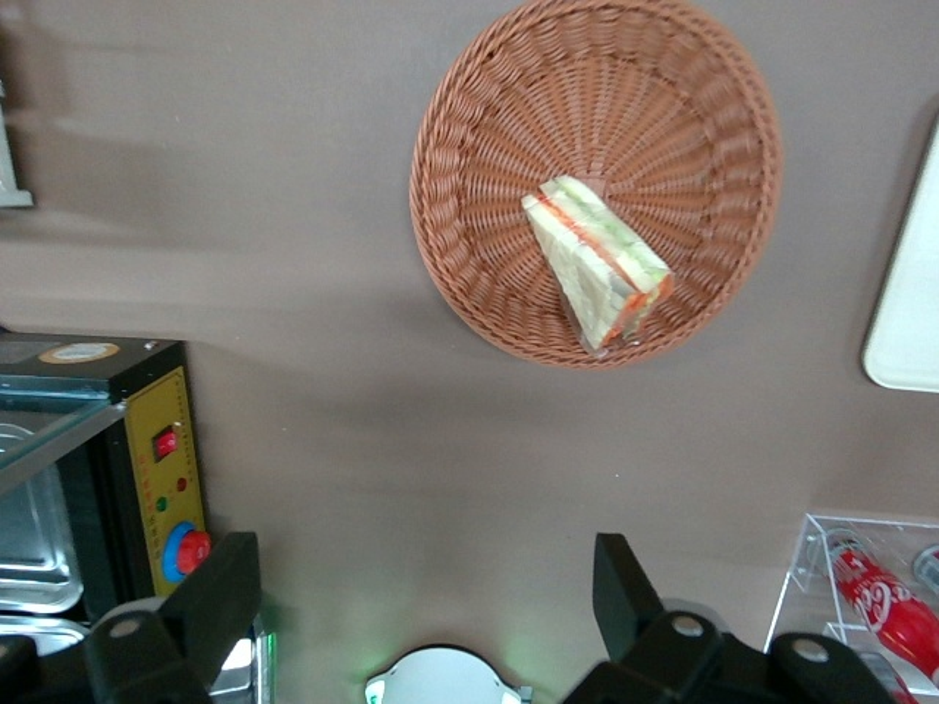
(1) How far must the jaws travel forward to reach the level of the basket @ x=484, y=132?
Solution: Looking down the gripper's axis, the fingertips are behind the basket @ x=484, y=132 by 36.0 cm.
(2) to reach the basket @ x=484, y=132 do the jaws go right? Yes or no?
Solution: yes
